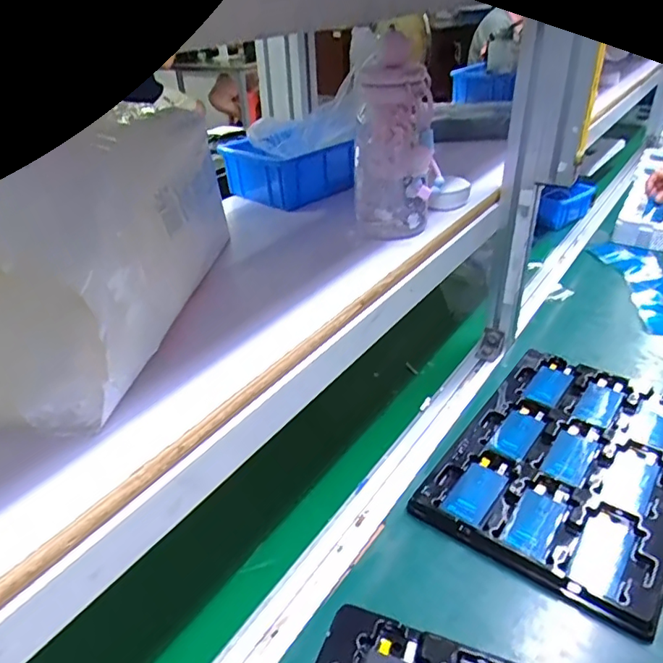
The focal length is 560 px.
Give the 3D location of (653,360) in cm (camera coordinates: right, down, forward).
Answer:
(44.4, 3.9, 76.8)

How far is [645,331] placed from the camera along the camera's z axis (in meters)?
0.822

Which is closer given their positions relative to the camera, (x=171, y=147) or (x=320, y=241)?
(x=171, y=147)

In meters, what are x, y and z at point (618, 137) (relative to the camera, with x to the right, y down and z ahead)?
(0.650, -0.440, 1.262)

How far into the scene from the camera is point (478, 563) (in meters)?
0.529

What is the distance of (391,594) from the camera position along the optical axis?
51.5 cm

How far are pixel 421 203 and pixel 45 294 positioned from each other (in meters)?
0.363

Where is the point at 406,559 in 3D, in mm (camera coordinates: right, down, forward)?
(73, 221, 541)

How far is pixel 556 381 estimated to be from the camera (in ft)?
2.372

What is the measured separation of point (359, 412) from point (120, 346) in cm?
46.5

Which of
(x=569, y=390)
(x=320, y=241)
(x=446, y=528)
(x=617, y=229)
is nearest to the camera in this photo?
(x=446, y=528)

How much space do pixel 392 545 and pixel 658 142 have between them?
54.40 inches

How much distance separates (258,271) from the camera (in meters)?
0.581

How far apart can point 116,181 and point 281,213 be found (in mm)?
285

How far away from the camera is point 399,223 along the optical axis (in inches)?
22.78

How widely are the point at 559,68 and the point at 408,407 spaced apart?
1.360 ft

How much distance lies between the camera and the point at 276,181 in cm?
65.5

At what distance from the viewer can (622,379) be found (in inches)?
27.50

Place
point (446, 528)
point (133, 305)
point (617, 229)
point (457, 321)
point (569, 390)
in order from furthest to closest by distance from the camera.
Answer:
point (617, 229) > point (457, 321) > point (569, 390) > point (446, 528) > point (133, 305)

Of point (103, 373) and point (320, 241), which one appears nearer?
point (103, 373)

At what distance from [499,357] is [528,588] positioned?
0.340 metres

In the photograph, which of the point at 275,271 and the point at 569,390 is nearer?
the point at 275,271

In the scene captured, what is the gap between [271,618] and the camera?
484 millimetres
